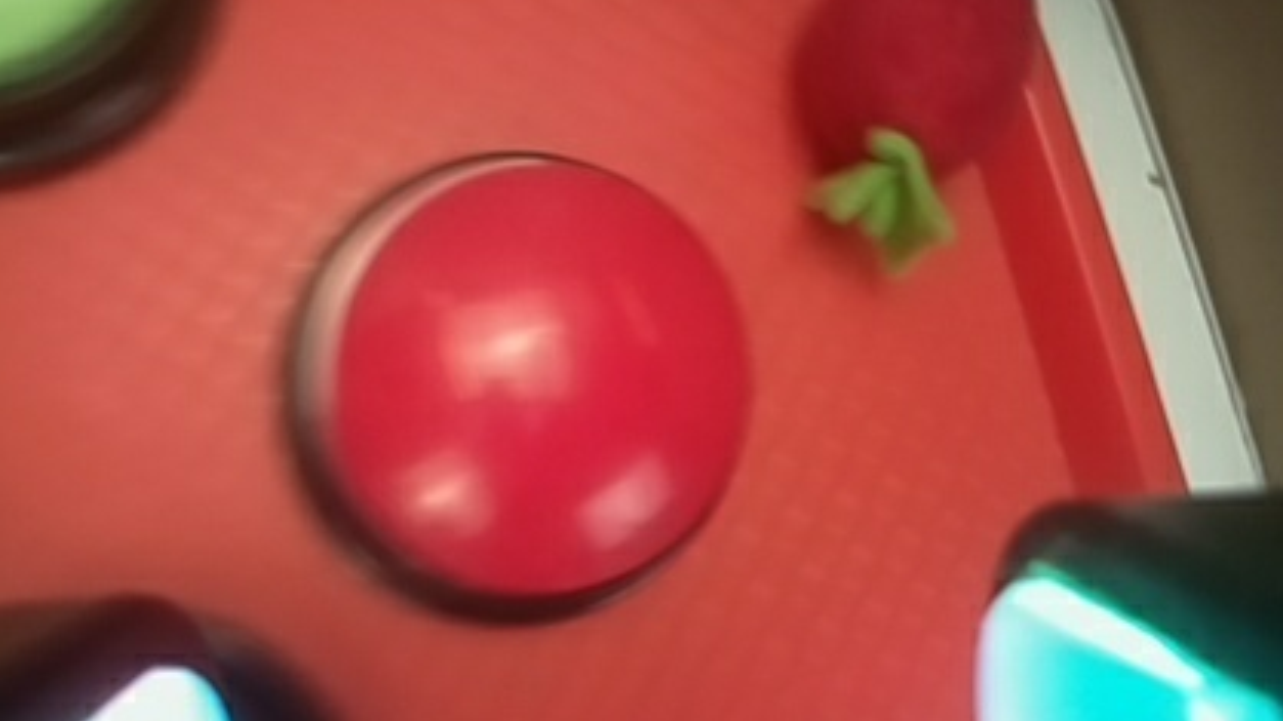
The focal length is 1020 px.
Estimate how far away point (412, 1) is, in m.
0.21
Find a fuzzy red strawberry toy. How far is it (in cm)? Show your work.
Pixel: (916, 47)
Edge pixels: (804, 36), (1002, 127)
Size in pixels = sqrt((1002 - 804)^2 + (127 - 36)^2) = 218 px
Real size: about 4.4 cm
Distance from the camera = focal length * real size / size in pixels = 1020 * 4.4 / 218 = 20.6 cm
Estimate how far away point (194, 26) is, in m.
0.19
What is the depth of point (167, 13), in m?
0.18
